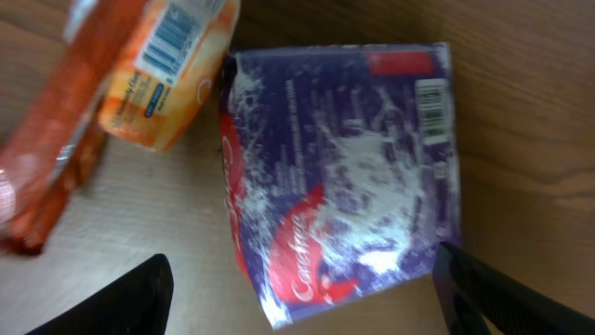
### up/down in my cam frame to face the white barcode label at [430, 87]
up

### Hey, is the purple packet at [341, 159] within 30 mm of your fingertips right now? True or false?
false

### Approach-axis distance from fingertips to the white barcode label at [430, 87], please.
approximately 79 mm

